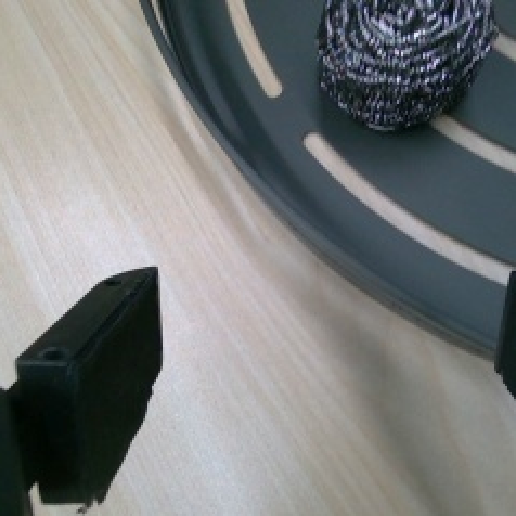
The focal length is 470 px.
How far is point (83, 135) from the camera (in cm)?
20.1
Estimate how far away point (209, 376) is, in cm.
17.7
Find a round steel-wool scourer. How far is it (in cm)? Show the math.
Pixel: (404, 48)
Edge pixels: (321, 65), (480, 65)
Size in the image = 480 - 321 = 159 px
Real size: about 5.2 cm
Depth = focal length * real size / size in the image = 470 * 5.2 / 159 = 15.4 cm
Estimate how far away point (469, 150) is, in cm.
17.5
